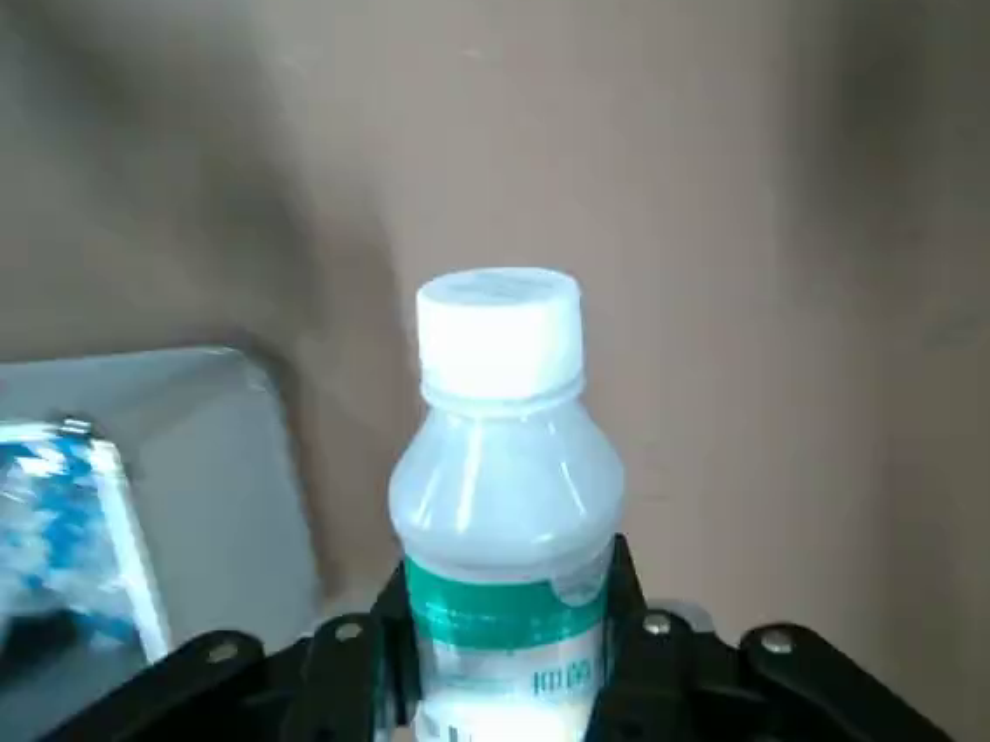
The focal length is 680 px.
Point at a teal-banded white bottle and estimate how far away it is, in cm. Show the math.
Location: (507, 496)
Edges: (390, 505), (622, 505)
Size in pixels = 622 - 390 = 232 px
True size ≈ 4.0 cm
Distance = focal length · true size / size in pixels = 680 · 4.0 / 232 = 11.7 cm
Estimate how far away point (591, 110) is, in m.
0.306
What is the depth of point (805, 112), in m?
0.298
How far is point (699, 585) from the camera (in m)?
0.356
